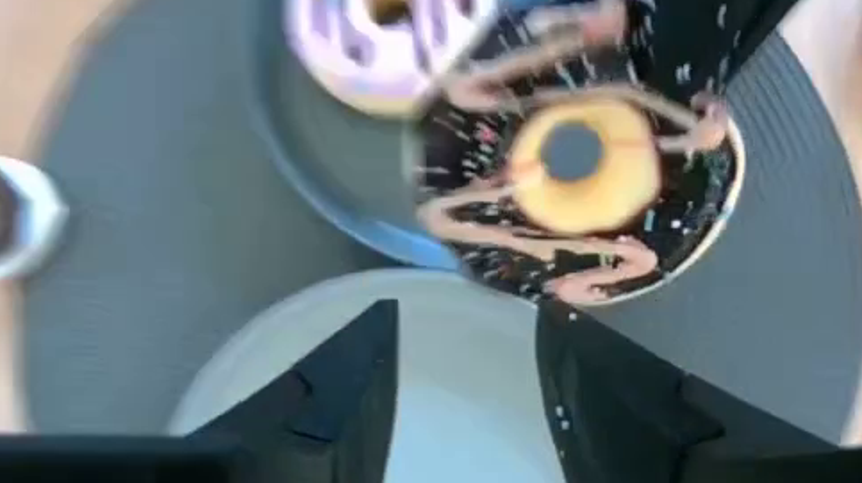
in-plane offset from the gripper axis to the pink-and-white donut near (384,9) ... 2.4 centimeters left, 5.9 centimeters up.
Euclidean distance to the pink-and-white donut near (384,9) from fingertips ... 16.1 centimeters.
